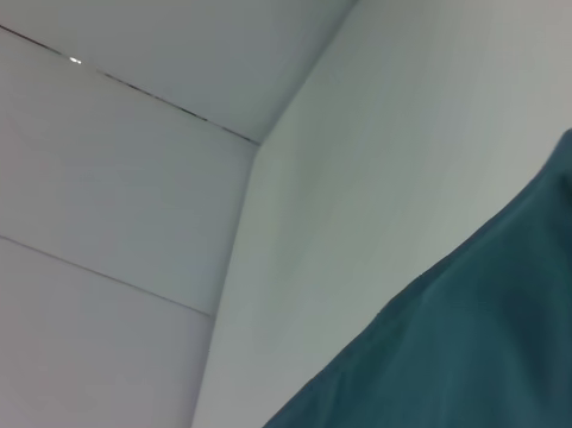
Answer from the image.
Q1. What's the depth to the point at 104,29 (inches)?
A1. 46.6 in

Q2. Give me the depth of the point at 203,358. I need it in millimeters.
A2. 1107 mm

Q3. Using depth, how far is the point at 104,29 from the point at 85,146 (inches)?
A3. 7.7 in

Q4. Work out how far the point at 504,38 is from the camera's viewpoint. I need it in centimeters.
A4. 56.6 cm

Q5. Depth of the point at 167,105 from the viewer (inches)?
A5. 50.9 in

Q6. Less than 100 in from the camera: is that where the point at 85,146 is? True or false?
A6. true

